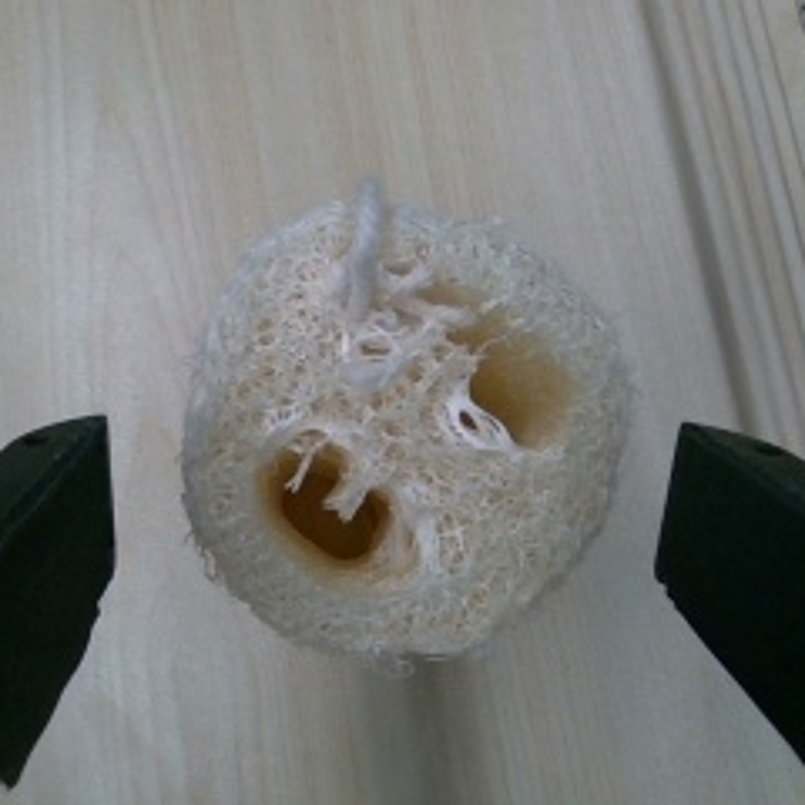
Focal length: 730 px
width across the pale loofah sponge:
2 in
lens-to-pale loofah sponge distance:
4 in
